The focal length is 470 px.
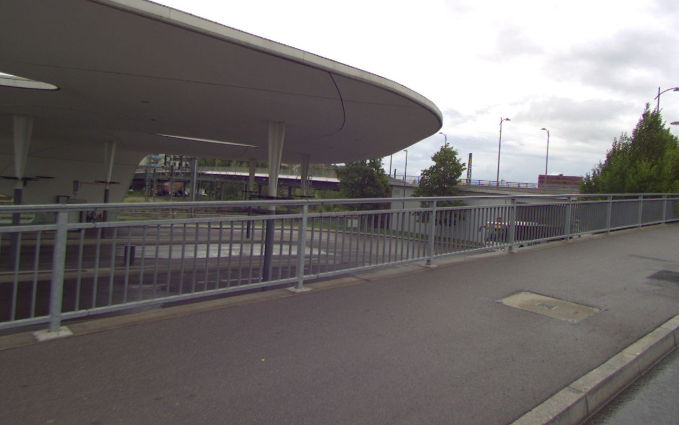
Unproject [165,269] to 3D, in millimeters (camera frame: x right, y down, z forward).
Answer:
(-8618, 2703, 23216)

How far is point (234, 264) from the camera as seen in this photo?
26.2 m

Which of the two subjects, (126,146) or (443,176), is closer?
(126,146)

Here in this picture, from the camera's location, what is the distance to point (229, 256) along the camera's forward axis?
2961 centimetres

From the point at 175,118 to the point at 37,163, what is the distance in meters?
27.2

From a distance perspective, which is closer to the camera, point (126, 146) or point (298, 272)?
point (298, 272)

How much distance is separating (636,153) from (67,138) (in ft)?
109

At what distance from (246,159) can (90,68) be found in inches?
1265

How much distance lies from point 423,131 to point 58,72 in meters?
15.0

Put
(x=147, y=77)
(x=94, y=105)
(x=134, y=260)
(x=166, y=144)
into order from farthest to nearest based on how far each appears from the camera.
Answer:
(x=166, y=144) > (x=134, y=260) > (x=94, y=105) > (x=147, y=77)

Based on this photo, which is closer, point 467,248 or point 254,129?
point 467,248

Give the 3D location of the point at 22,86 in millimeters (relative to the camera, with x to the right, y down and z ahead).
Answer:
(-11903, -4544, 16977)

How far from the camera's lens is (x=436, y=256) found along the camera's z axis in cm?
726

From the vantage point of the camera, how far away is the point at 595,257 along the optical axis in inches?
332

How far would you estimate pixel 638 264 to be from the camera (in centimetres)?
797

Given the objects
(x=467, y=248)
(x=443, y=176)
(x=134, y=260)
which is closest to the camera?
(x=467, y=248)

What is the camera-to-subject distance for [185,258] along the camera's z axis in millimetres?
27207

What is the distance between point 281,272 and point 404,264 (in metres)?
10.6

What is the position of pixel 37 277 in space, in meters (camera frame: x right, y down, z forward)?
(-12.66, 2.63, 19.46)

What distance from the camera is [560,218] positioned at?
1017cm

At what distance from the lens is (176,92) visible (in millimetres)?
13011

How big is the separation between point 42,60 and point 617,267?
12.1 m

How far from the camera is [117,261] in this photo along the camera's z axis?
24.7m
